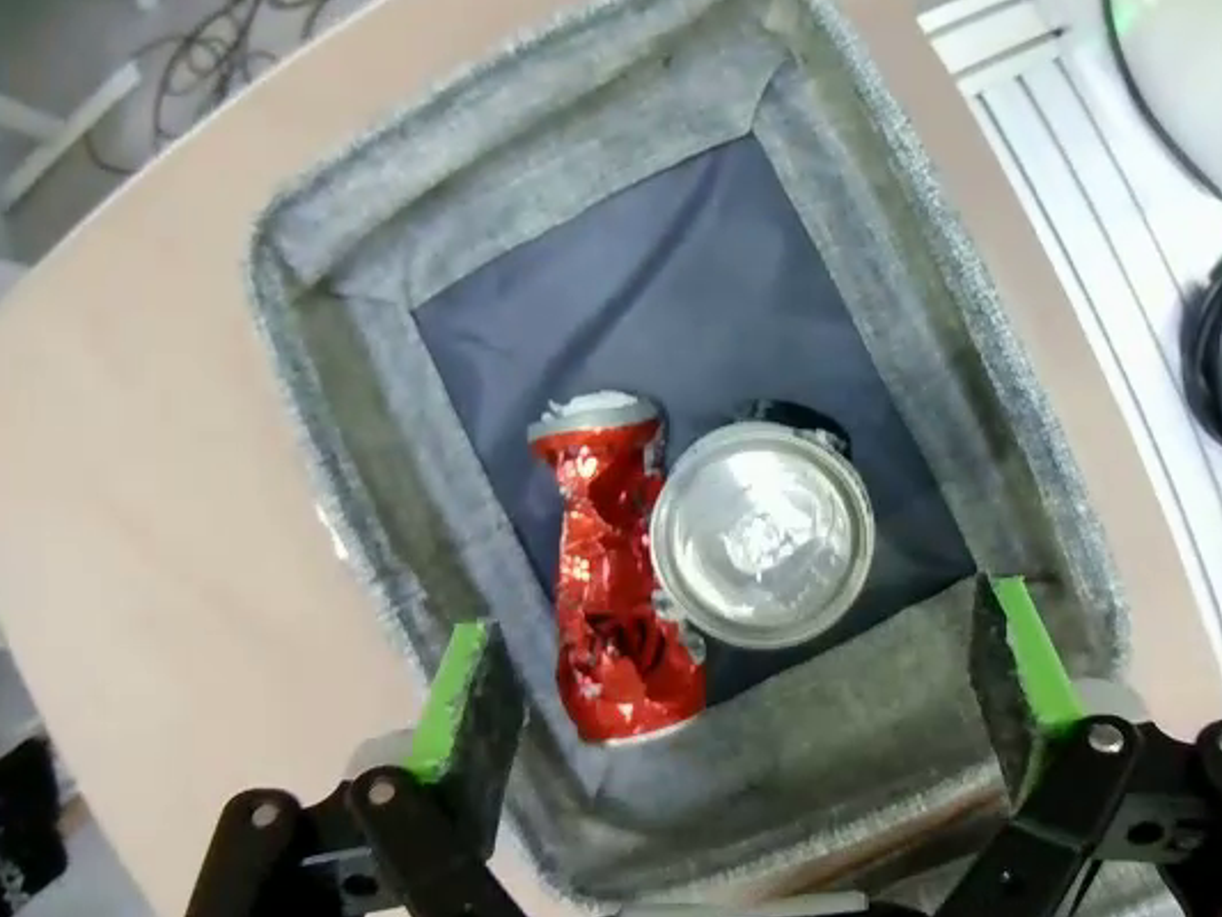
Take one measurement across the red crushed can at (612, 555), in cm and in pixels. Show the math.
Real size ≈ 12.3 cm
Edges: (590, 396), (638, 736)
Size in the image = √((638 − 590)² + (736 − 396)²) = 343 px
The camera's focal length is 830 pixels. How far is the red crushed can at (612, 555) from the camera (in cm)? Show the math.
Distance = focal length × real size ÷ size in the image = 830 × 12.3 ÷ 343 = 29.8 cm
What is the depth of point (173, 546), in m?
0.350
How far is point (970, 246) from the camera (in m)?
0.241
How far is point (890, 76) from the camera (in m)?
0.327
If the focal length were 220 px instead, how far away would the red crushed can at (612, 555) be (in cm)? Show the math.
Distance = focal length × real size ÷ size in the image = 220 × 12.3 ÷ 343 = 7.9 cm
